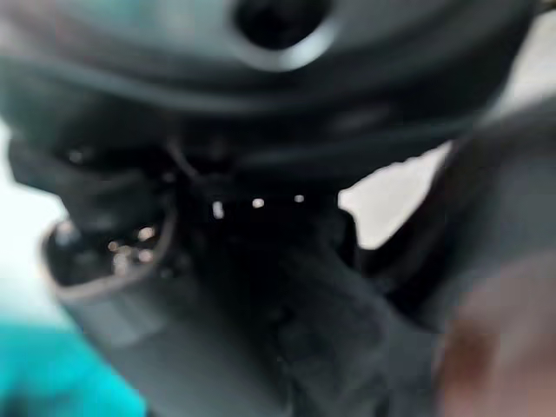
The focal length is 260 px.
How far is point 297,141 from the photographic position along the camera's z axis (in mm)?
69

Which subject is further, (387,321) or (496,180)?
(496,180)

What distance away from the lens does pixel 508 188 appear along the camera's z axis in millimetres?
192

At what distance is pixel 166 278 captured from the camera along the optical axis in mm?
64

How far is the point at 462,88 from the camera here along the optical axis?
58 millimetres

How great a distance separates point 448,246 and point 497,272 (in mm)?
33

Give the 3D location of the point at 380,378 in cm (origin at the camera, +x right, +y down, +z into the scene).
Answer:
(4.6, 7.2, 11.8)

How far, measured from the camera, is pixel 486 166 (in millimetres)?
206

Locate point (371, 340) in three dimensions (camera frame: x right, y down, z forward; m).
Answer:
(0.041, 0.054, 0.115)

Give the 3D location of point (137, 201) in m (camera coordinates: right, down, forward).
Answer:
(-0.032, -0.004, 0.061)

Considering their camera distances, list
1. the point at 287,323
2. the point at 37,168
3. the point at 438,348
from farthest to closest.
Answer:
the point at 438,348 → the point at 287,323 → the point at 37,168

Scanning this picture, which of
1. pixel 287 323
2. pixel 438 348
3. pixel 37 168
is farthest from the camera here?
pixel 438 348

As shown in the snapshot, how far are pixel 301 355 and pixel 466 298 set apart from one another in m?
0.14

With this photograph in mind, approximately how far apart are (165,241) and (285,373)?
0.06 meters

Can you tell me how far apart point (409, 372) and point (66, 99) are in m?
0.20

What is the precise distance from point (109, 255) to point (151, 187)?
19mm

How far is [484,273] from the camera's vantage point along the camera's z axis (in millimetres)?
182

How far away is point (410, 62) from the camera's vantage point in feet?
0.17

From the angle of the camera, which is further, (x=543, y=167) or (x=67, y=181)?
(x=543, y=167)

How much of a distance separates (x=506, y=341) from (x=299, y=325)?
0.13 metres

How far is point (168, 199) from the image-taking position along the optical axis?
0.07 m

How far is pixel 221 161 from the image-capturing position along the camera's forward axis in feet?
0.25

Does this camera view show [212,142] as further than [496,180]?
No
